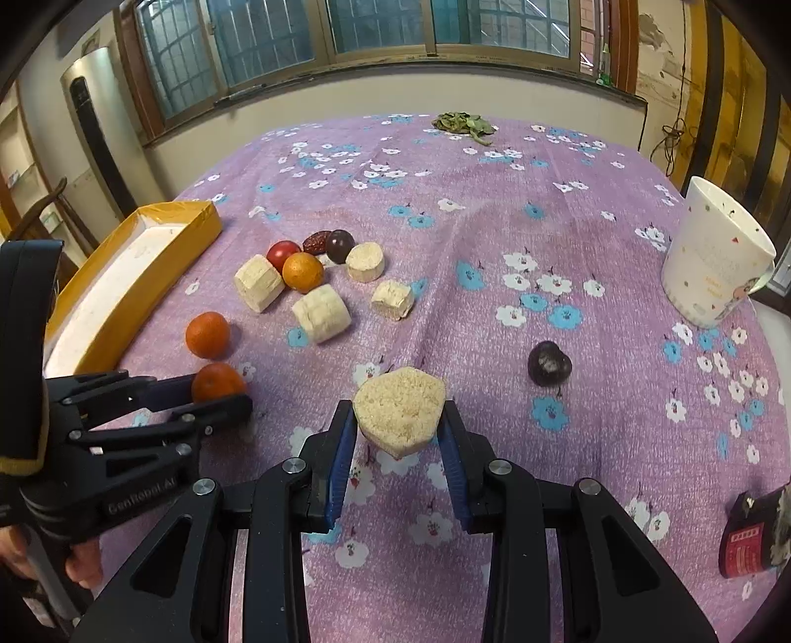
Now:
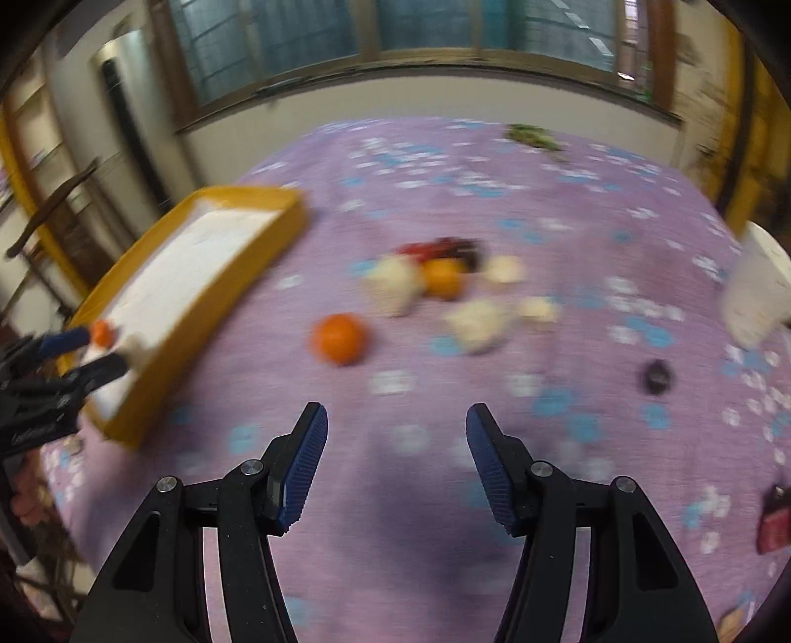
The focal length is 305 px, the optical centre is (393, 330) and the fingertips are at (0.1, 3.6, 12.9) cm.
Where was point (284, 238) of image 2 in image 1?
[195, 247]
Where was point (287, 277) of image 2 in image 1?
[192, 283]
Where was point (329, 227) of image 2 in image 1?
[233, 234]
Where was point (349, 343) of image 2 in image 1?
[208, 338]
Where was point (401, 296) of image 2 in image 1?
[260, 292]
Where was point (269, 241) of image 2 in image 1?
[177, 252]
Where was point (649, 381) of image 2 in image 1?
[538, 369]
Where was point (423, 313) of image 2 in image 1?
[285, 307]
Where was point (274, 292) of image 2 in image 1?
[180, 298]
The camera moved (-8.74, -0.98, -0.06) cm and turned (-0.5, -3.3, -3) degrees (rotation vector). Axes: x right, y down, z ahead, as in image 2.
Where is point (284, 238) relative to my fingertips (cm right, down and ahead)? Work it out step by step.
In image 1: (195, 247)
Lens distortion: too large to triangulate
Depth ≈ 28.3 cm
Right of the camera ≈ -11.0 cm
Down from the camera ≈ -9.3 cm
From the fingertips = (right, down, depth) - fingertips = (-11.0, -9.3, 28.3) - (0.1, 3.6, 12.9) = (-11.1, -12.9, 15.4) cm
If I closed now, would that point be between the fingertips? no
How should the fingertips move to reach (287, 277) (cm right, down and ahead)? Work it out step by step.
In image 1: (192, 283)
Lens distortion: too large to triangulate
Depth ≈ 26.6 cm
Right of the camera ≈ -9.7 cm
Down from the camera ≈ -4.9 cm
From the fingertips = (right, down, depth) - fingertips = (-9.7, -4.9, 26.6) - (0.1, 3.6, 12.9) = (-9.8, -8.5, 13.7) cm
If I closed now, would that point be between the fingertips? no
